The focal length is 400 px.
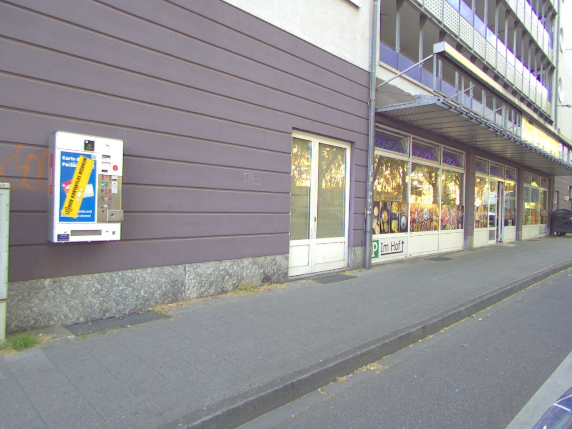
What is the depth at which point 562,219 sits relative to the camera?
2237 cm

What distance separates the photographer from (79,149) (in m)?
3.73

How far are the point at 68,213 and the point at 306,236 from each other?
169 inches

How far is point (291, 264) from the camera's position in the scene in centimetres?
684

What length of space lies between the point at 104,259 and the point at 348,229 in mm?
5085

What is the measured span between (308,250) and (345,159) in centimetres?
205

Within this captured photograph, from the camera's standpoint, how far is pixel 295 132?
6770 millimetres

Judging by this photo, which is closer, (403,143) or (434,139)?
(403,143)

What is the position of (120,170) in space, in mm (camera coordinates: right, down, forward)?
(-1732, -449, 4049)

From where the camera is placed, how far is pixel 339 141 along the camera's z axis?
25.6 feet

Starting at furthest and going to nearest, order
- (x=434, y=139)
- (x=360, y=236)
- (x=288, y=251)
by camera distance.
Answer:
(x=434, y=139) > (x=360, y=236) > (x=288, y=251)

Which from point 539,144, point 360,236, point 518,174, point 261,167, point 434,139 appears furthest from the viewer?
point 518,174

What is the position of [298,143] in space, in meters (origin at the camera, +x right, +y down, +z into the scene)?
(0.21, -1.17, 6.93)

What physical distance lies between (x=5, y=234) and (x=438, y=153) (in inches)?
430

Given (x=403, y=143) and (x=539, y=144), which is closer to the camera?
(x=403, y=143)

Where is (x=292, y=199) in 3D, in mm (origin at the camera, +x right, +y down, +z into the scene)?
(96, -244, 6836)

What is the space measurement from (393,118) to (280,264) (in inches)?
183

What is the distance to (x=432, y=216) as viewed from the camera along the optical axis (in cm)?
1123

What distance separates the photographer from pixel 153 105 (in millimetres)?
4597

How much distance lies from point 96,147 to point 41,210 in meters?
0.79

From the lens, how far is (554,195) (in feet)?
75.4

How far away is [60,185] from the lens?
359cm

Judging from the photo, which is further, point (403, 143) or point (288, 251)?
point (403, 143)
